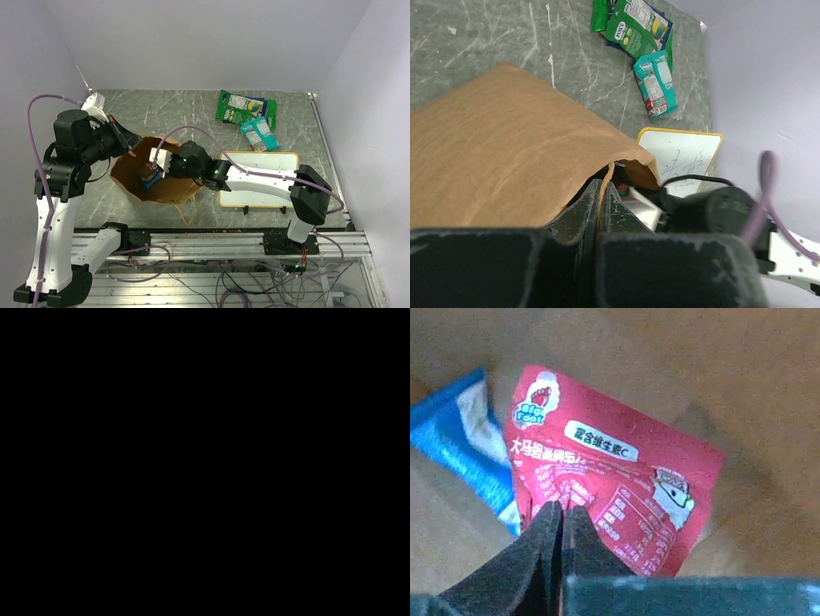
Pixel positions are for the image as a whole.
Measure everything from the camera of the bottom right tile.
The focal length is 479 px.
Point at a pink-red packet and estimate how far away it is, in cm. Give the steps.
Location: (624, 478)
Edges: (505, 436), (708, 518)
Apparent span = √((708 − 505)² + (518 − 436)²) = 219 px
Real span ≈ 7.9 cm
Distance = focal length × real span / apparent span = 479 × 7.9 / 219 = 17.3 cm
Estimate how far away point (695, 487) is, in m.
0.175
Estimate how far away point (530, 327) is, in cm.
34.2
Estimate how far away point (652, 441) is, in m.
0.178
